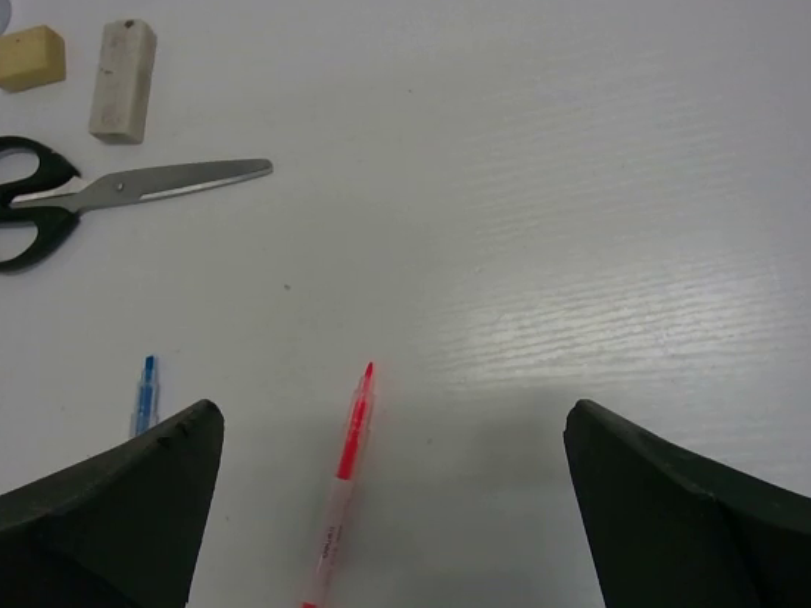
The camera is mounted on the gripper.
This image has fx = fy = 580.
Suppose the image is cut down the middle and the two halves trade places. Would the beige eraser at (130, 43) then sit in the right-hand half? Yes.
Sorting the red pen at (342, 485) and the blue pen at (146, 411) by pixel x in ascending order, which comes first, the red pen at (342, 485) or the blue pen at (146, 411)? The blue pen.
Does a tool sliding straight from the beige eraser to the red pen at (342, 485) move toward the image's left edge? No.
